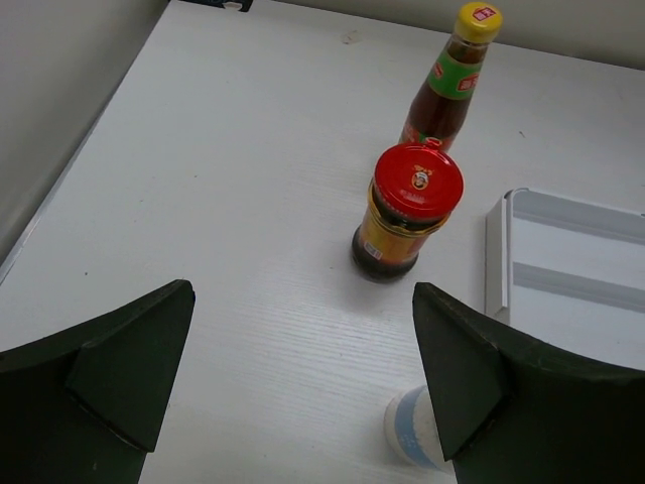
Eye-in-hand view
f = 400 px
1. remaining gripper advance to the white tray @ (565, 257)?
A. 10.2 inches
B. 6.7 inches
B
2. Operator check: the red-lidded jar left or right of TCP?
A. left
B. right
B
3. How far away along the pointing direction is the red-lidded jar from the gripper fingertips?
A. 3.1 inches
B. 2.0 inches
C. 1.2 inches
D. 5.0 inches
D
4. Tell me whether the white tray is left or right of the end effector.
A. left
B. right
B
